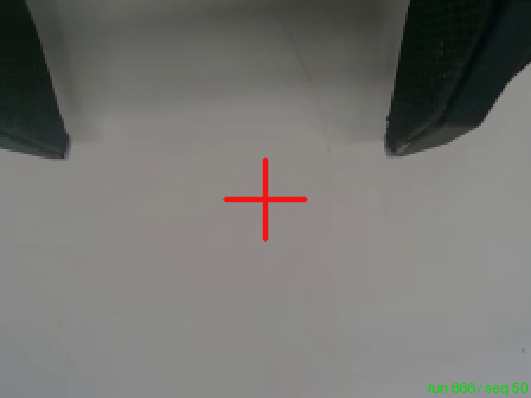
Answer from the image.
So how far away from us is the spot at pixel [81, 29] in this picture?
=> 9.9 centimeters.
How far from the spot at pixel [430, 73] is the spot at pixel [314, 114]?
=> 4.0 centimeters.
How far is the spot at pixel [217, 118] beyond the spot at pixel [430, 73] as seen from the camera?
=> 3.9 centimeters.
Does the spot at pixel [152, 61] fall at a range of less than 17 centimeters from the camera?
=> Yes.
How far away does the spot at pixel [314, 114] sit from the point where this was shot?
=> 11.1 centimeters.
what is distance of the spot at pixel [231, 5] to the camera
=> 9.9 centimeters.
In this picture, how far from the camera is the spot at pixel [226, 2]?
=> 9.7 centimeters.
